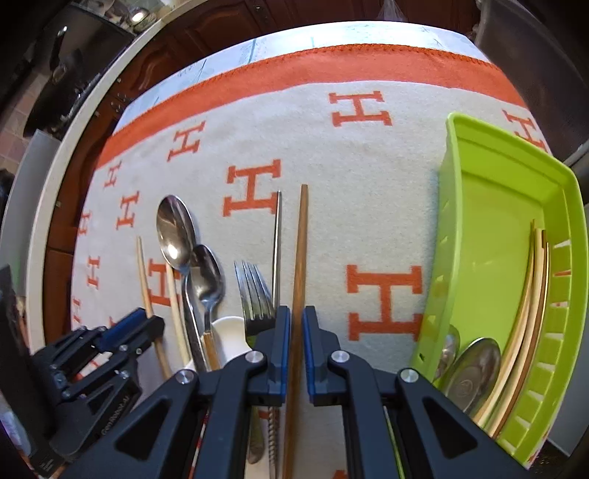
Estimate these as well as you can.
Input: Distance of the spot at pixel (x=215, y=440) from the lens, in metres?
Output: About 0.040 metres
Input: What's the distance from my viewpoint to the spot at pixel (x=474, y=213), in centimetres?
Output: About 11.1 centimetres
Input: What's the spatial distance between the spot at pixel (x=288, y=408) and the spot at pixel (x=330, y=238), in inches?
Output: About 4.5 inches
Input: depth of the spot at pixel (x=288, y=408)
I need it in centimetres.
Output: About 12.4 centimetres
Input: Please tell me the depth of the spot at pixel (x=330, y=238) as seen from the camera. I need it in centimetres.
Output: About 13.7 centimetres
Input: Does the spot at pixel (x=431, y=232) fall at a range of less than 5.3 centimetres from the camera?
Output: No
